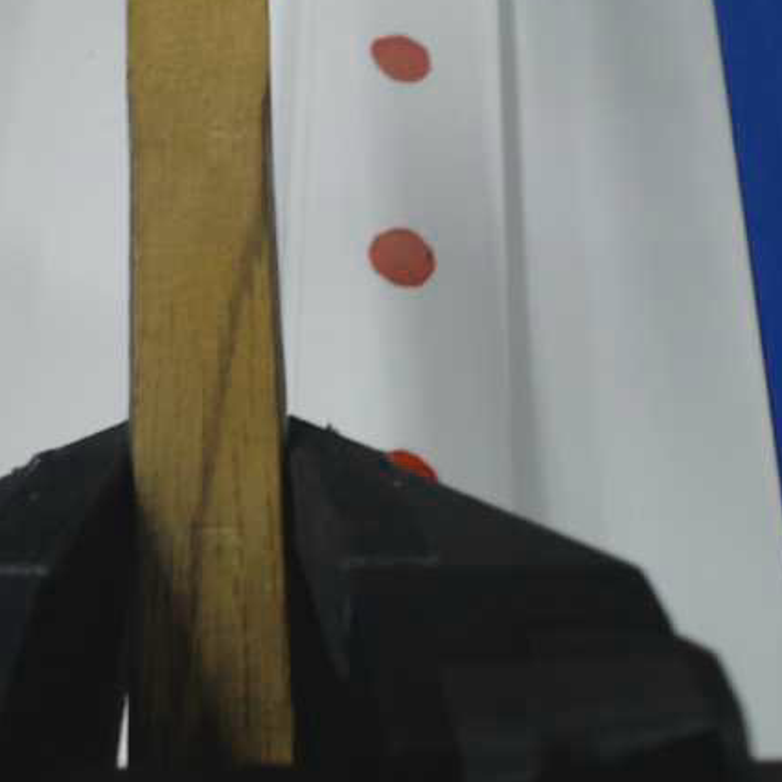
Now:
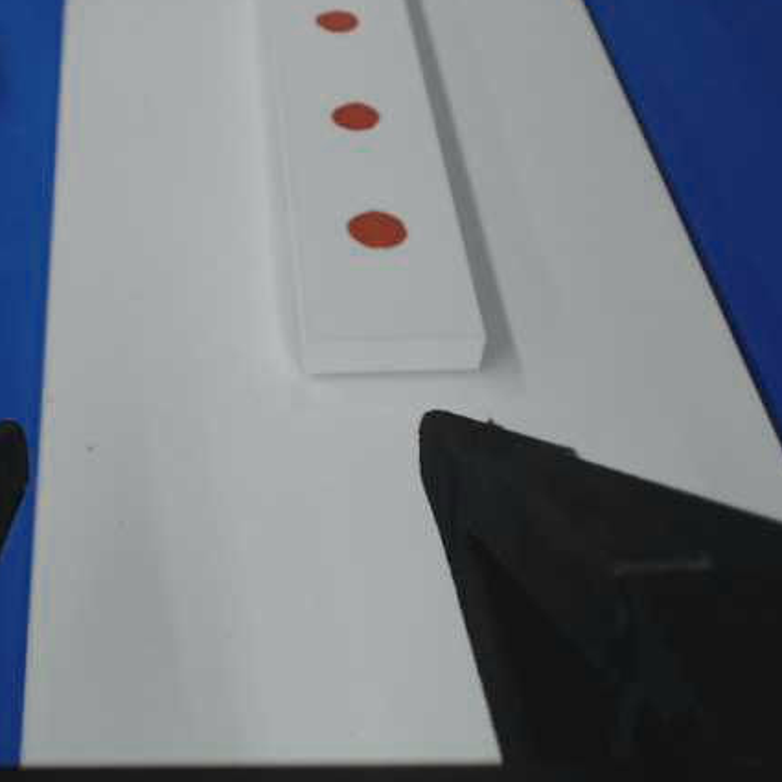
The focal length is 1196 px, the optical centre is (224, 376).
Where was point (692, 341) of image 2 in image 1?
[761, 718]
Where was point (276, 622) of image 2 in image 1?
out of view
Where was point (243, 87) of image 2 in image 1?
hidden
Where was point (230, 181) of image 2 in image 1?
hidden
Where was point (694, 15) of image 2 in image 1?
out of view
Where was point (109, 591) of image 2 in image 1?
out of view
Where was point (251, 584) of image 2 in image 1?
out of view
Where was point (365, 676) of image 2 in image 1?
out of view
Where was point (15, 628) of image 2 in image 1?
out of view
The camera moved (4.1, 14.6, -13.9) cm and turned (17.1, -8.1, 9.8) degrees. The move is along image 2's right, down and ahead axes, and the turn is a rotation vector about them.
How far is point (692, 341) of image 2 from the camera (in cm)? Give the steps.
In image 1: (761, 718)
Lens distortion: small
Corrected for the turn = (761, 718) rotated by (-17.1, 8.1, -9.8) degrees = (1175, 1063)
Disparity in y = 1063 - 341 = 722 px
Pixels from centre = 1063 - 376 = 687 px
Depth = (focal length × move down - pixels from centre × move ahead) / disparity = (1196 × 14.6 - 687 × (-13.9)) / 722 = (17461.6 - (-9549.3)) / 722 = 27010.9 / 722 = 37.4 cm
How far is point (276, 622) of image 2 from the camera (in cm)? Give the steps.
In image 1: out of view, so can't triangulate
Depth by eye ≈ 31.6 cm
